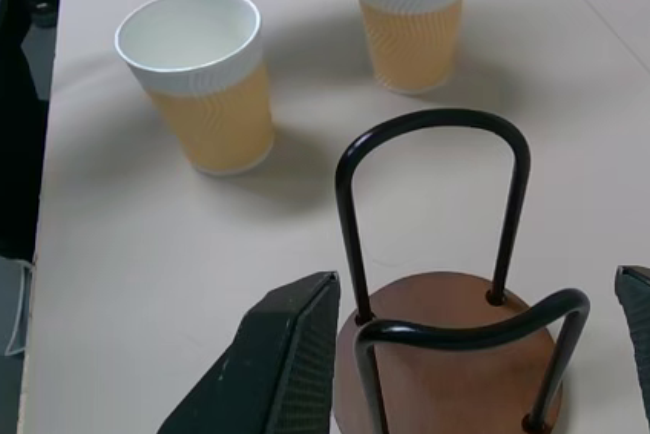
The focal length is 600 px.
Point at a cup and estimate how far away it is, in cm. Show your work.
Pixel: (187, 43)
Edges: (160, 111), (261, 44)
Apparent size = sqrt((261 - 160)^2 + (111 - 44)^2) = 121 px
Real size: about 6.4 cm
Distance = focal length * real size / apparent size = 600 * 6.4 / 121 = 31.7 cm
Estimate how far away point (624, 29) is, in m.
0.445
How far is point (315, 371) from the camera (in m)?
0.081
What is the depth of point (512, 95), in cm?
40.1
